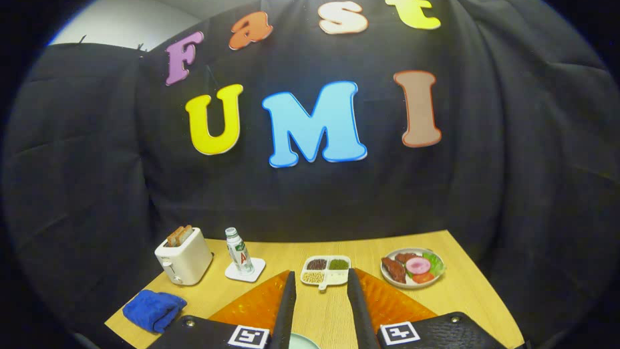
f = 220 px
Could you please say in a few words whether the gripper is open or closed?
It is open
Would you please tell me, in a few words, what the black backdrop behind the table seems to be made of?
Black fabric
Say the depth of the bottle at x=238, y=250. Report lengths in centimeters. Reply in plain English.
It's about 64.4 centimeters away.
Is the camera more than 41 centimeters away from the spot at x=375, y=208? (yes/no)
yes
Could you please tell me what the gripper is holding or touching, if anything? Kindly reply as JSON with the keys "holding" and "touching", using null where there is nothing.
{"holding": null, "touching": null}
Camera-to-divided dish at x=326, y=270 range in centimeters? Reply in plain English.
Maybe 63.9 centimeters.
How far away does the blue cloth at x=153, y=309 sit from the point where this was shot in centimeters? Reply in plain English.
Depth: 37.0 centimeters.
